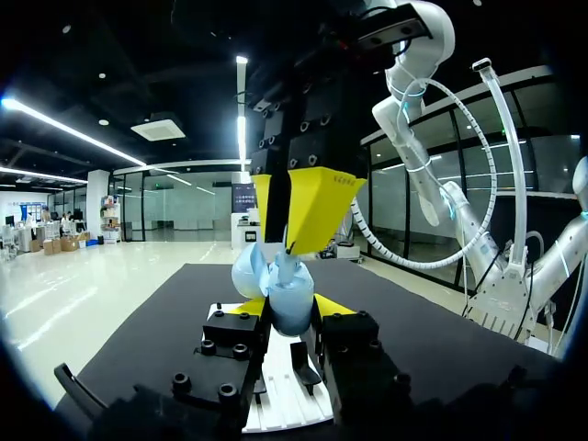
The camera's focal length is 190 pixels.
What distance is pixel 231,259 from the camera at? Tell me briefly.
Pixel 231,259 sits about 10.0 feet away.
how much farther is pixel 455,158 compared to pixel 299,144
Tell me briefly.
Pixel 455,158 is farther by 6.2 feet.
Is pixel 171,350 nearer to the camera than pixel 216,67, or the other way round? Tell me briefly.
Pixel 171,350 sits closer.
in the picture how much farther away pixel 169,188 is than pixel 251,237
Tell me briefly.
6.4 feet farther.
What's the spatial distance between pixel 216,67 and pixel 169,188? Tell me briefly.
About 12.5 feet apart.
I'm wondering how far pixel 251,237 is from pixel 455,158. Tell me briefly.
roughly 10.2 feet
